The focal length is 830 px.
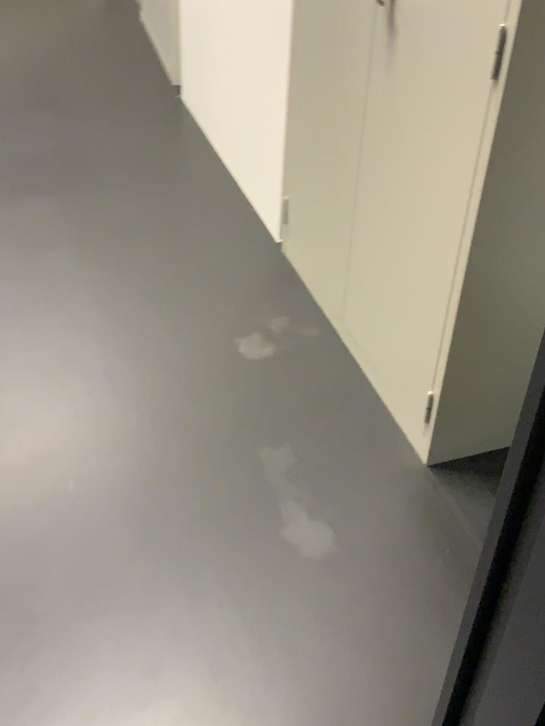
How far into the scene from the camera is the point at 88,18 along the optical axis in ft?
14.8

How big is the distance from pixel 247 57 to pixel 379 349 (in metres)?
1.13

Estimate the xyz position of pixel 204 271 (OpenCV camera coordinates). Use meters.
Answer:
(-0.21, -0.28, 2.56)

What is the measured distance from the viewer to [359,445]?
6.50ft

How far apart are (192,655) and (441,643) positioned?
0.46 m

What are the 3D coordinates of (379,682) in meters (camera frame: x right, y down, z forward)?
(0.19, 0.57, 1.52)

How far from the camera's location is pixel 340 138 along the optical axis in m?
1.98

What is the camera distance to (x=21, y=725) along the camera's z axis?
1.45 metres

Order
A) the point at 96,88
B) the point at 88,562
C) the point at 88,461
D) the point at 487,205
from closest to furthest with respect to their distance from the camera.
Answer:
the point at 487,205
the point at 88,562
the point at 88,461
the point at 96,88

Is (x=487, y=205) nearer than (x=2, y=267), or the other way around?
(x=487, y=205)

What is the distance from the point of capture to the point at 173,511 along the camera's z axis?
1815mm

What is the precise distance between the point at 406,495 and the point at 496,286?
1.69 feet

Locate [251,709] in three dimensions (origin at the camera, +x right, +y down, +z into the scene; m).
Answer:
(-0.04, 0.60, 1.48)

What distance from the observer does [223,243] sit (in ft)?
8.80

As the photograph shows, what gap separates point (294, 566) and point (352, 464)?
0.31 m

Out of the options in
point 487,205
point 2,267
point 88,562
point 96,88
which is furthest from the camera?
point 96,88

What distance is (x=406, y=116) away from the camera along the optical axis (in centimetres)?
166

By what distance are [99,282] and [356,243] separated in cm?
87

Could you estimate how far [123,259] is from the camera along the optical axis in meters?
2.59

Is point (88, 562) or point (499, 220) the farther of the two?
point (88, 562)

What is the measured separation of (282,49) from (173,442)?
44.2 inches

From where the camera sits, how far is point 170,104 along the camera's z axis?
11.7 ft

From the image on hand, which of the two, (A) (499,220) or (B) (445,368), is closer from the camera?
(A) (499,220)
